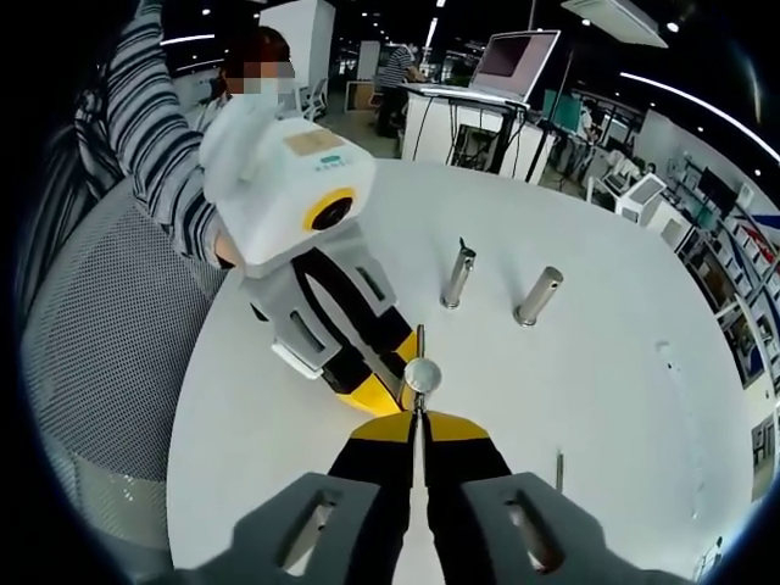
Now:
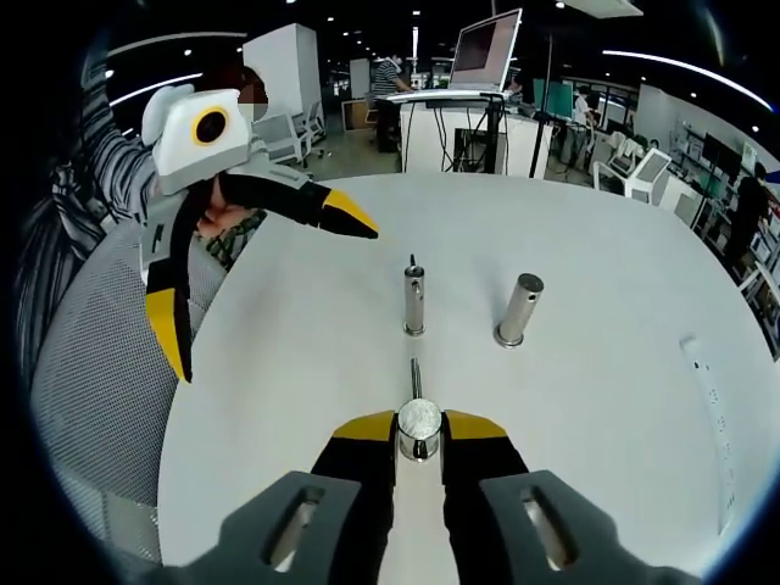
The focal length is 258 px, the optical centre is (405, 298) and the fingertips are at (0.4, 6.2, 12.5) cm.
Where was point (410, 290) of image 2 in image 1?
[459, 268]
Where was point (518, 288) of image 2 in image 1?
[544, 277]
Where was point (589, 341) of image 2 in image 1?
[586, 332]
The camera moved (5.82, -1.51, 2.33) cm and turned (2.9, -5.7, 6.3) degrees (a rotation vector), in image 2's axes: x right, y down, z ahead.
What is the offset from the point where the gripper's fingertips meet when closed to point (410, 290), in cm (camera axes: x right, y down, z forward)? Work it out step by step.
Same point in image 1: (459, 268)
Lens distortion: small
Corrected for the turn = (459, 268) rotated by (-2.9, 5.7, -6.3) degrees = (483, 273)
Shift in x = 483 − 410 = 73 px
Pixels from centre = 483 − 405 = 78 px
Depth = (focal length × move right − pixels from centre × move ahead) ÷ shift = (258 × 5.82 − 78 × 2.33) ÷ 73 = (1501.56 − 181.74) ÷ 73 = 1319.82 ÷ 73 = 18.1 cm
Right of the camera = (x − centre x) × depth ÷ focal length = (410 − 405) × 18.1 ÷ 258 = 0.4 cm
Down from the camera = (y − centre y) × depth ÷ focal length = (290 − 298) × 18.1 ÷ 258 = -0.6 cm
From the fingertips = (right, down, depth) − fingertips = (0.4, -0.6, 18.1) − (0.4, 6.2, 12.5) = (0.0, -6.8, 5.6) cm
Between the fingers? no
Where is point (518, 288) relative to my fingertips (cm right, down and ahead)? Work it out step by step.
Same point in image 1: (544, 277)
Lens distortion: too large to triangulate
Depth by eye ≈ 16.4 cm
Right of the camera ≈ 7.7 cm
Down from the camera ≈ -0.7 cm
From the fingertips = (right, down, depth) − fingertips = (7.7, -0.7, 16.4) − (0.4, 6.2, 12.5) = (7.3, -6.9, 3.9) cm
Between the fingers? no
